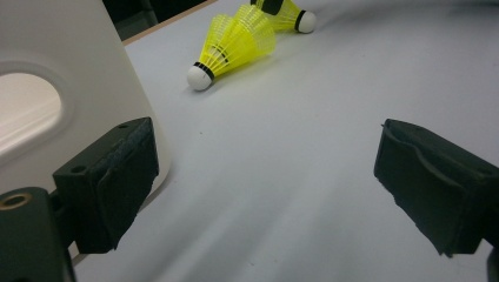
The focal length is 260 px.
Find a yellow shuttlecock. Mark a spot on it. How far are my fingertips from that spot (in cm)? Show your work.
Where the fingertips would meet: at (260, 130), depth ≈ 10.8 cm
Yellow shuttlecock: at (239, 40), depth ≈ 28.0 cm
Ahead = object depth - fingertip depth = 28.0 - 10.8 = 17.2 cm
Right of the fingertips ≈ -1.6 cm
Down from the fingertips ≈ -10.6 cm
Distance = sqrt(ahead^2 + right^2 + down^2) = sqrt(17.2^2 + (-1.6)^2 + (-10.6)^2) = 20.3 cm
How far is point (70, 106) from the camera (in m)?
0.119
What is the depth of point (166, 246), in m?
0.156
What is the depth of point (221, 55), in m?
0.277
